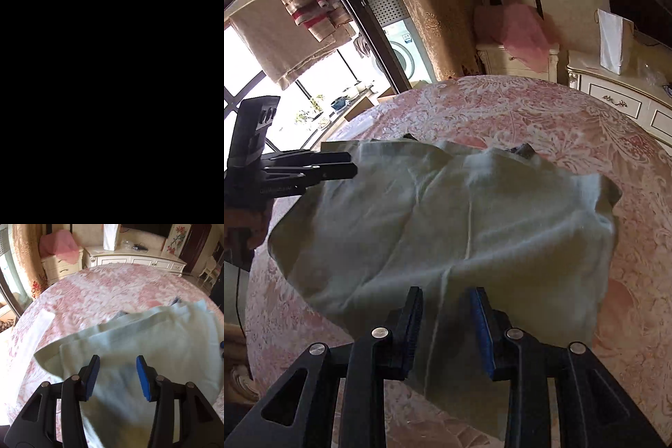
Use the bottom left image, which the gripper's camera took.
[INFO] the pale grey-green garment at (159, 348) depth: 0.15m
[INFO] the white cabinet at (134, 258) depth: 1.09m
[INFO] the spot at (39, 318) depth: 0.17m
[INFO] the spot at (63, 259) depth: 0.89m
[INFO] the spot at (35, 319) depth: 0.17m
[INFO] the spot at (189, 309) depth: 0.19m
